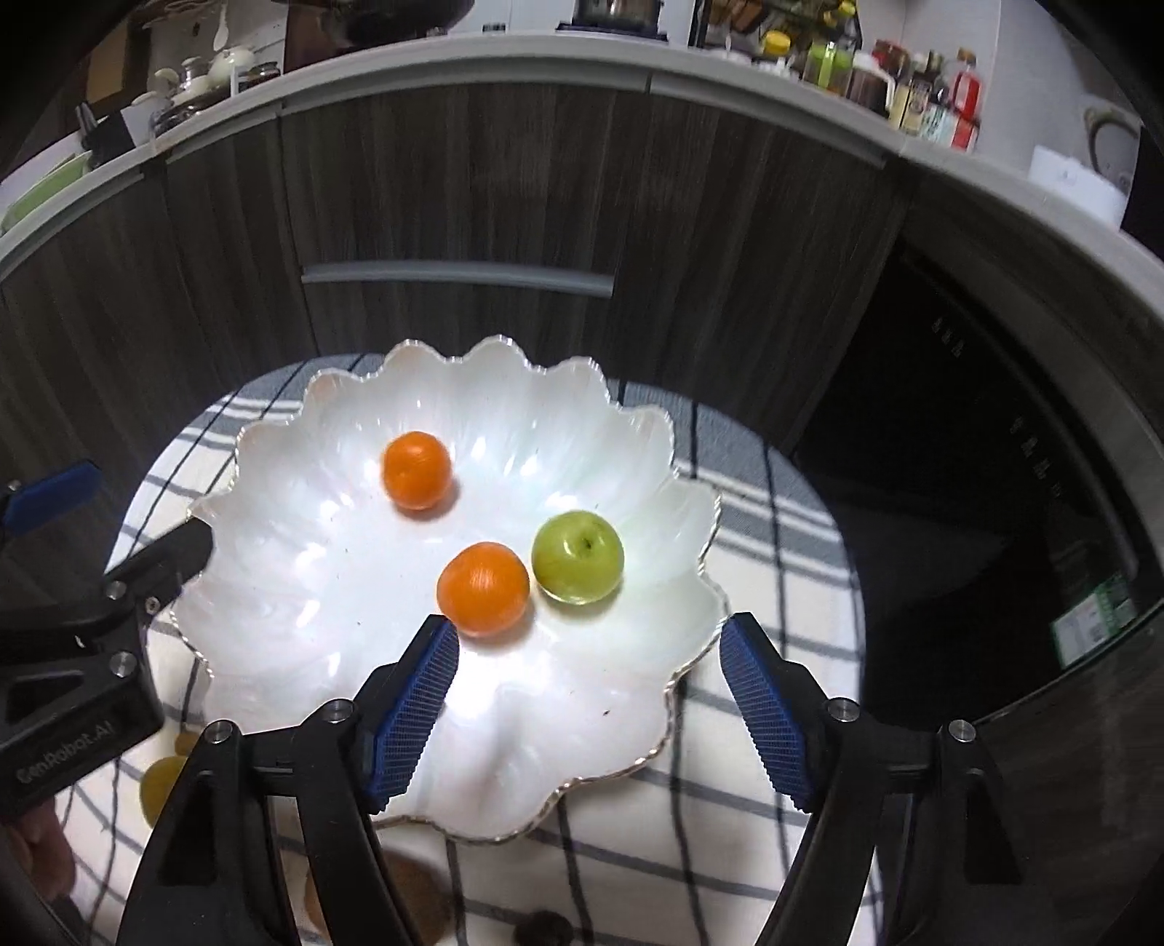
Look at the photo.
How about the green fruit at (x=575, y=557), does it exceed 3 inches across?

No

the depth at the green fruit at (x=575, y=557)?

Approx. 9 inches

